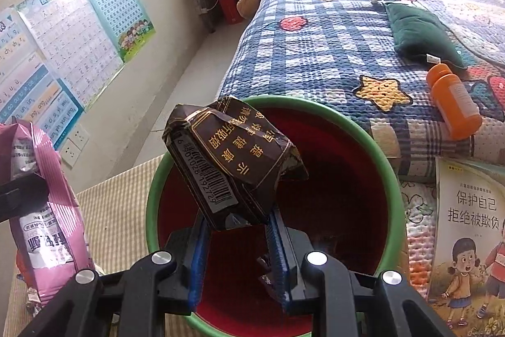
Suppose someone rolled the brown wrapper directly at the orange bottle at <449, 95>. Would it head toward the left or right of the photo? right
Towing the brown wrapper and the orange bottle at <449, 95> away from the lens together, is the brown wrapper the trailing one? yes
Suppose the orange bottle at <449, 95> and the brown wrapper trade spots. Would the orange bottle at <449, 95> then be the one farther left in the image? yes
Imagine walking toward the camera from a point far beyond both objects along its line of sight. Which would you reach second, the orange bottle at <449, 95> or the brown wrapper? the brown wrapper
